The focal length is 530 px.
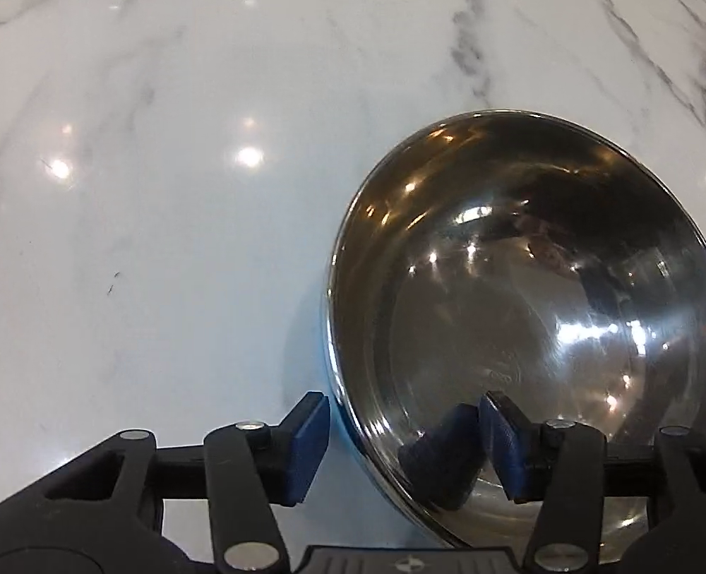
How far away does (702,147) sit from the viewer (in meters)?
0.275

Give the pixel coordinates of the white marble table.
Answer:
(150, 126)

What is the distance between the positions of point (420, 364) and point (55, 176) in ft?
0.511

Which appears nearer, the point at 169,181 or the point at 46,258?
the point at 46,258

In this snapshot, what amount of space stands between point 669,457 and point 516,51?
24.9cm

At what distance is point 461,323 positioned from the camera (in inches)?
6.56

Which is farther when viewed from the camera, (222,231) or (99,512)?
(222,231)

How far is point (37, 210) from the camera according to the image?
17.5cm

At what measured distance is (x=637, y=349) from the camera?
0.165 m

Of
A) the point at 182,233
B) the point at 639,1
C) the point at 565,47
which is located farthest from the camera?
the point at 639,1

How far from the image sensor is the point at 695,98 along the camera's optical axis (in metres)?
0.294

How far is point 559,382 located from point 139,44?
8.92 inches

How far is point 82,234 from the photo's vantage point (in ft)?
0.579

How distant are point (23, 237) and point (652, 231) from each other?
22.9cm

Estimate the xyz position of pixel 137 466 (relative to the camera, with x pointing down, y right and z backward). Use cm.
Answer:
(3.1, -3.8, -8.2)

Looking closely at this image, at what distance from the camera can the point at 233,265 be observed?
0.607 ft

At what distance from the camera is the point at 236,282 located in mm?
183

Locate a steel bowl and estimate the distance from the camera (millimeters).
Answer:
(539, 296), 172 millimeters

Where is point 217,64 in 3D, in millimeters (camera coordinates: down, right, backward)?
(-98, -62, -215)
